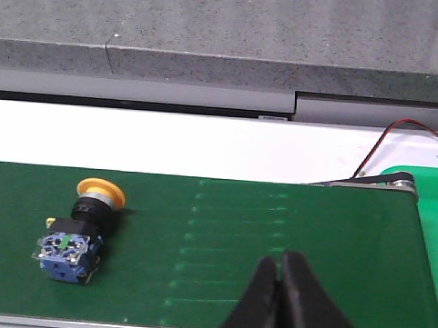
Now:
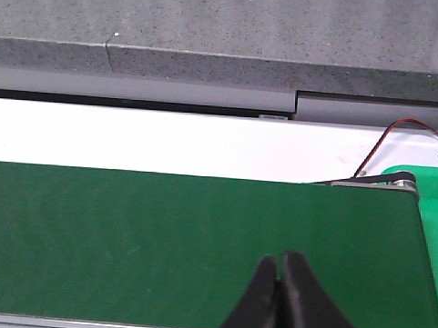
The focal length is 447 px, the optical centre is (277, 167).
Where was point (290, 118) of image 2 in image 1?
[289, 119]
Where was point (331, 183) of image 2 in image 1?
[330, 184]
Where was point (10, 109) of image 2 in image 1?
[9, 110]
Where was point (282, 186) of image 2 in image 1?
[281, 187]
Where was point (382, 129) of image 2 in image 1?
[381, 130]
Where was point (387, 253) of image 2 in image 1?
[386, 254]
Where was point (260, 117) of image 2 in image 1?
[259, 118]
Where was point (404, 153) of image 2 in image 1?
[403, 153]
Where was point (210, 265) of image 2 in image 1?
[210, 266]
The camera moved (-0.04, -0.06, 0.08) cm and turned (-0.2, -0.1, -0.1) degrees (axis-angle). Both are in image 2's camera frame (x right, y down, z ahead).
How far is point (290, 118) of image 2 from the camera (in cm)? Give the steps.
In image 1: (289, 119)
Lens distortion: small
Without the rotation = (289, 119) rotated by (0.2, 0.1, 0.1) degrees = (290, 117)
Shift in y = 117 - 118 = -1 px, too small to triangulate
Estimated depth ≈ 60.0 cm
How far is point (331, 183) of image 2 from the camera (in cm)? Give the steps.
In image 1: (330, 184)
Lens distortion: small
Without the rotation = (330, 184) rotated by (0.2, 0.1, 0.1) degrees = (331, 183)
Shift in x = 331 - 331 = 0 px, too small to triangulate
Estimated depth ≈ 41.1 cm
